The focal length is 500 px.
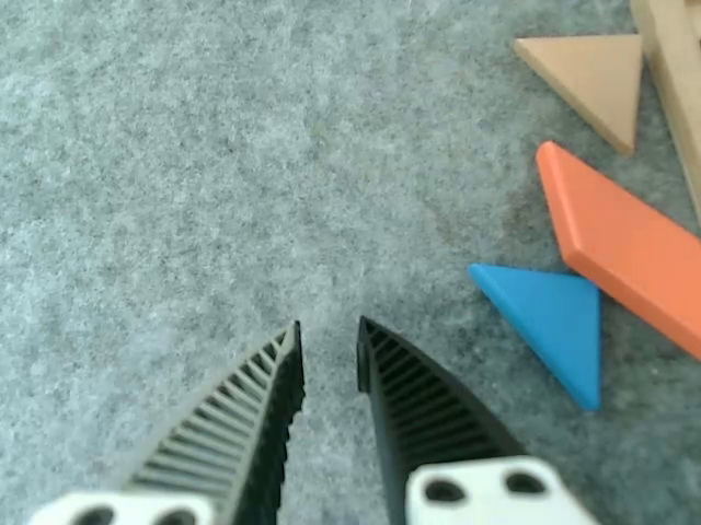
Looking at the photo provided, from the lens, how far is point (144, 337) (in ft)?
0.45

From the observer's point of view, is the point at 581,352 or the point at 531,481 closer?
the point at 531,481

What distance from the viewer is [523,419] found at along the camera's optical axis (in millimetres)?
124

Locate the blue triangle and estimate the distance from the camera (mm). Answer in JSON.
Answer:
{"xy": [553, 316], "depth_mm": 121}

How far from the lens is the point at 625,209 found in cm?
11.9

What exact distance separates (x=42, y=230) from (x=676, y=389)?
6.89 inches

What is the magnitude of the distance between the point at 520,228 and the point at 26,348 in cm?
14.0

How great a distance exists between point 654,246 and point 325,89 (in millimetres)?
93

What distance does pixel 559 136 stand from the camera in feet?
0.43

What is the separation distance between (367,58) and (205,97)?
49mm

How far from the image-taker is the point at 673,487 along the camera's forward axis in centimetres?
11.8

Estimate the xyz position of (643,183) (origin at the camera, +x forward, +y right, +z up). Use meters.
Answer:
(0.128, 0.078, 0.019)

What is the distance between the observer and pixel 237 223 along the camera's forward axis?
0.459 feet

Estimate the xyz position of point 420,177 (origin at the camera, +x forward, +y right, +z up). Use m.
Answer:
(0.135, 0.022, 0.021)

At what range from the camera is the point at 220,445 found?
8.6 centimetres

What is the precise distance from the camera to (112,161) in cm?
14.7

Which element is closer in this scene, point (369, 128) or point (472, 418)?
point (472, 418)

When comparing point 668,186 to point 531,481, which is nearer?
point 531,481
